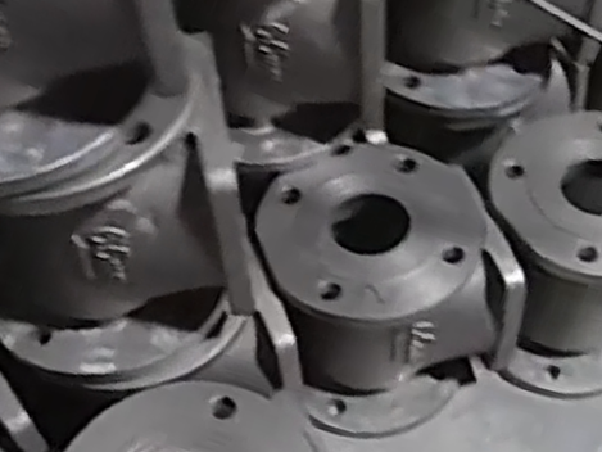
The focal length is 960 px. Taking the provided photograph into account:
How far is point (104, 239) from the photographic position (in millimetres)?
611

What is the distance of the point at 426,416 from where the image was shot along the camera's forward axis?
0.883 metres

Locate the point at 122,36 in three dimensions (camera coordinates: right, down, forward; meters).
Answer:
(-0.088, -0.093, 0.496)

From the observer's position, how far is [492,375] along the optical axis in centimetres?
89.9

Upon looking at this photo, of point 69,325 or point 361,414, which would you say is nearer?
point 69,325

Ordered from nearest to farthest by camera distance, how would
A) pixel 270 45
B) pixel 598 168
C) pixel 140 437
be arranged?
pixel 140 437 < pixel 270 45 < pixel 598 168

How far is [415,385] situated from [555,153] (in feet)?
0.842

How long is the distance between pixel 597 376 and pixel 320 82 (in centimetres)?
38.4

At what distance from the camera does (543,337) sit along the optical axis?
2.750 ft

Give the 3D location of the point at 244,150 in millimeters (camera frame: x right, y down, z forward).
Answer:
(-45, -61, 801)

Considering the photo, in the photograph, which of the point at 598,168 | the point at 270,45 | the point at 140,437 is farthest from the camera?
the point at 598,168

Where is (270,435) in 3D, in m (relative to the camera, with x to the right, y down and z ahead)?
(-0.021, 0.146, 0.662)

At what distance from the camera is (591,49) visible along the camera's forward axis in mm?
810

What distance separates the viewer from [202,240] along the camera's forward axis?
60.3 centimetres

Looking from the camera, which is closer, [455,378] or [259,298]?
[259,298]

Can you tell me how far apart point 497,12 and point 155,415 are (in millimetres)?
416

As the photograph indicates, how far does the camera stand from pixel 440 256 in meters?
0.746

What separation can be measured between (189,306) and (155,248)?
9.6 cm

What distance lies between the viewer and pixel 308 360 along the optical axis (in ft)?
2.791

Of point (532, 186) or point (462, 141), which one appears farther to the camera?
point (462, 141)

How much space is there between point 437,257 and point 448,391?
0.666 ft

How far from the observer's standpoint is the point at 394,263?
0.750 meters

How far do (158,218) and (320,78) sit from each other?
0.238 m
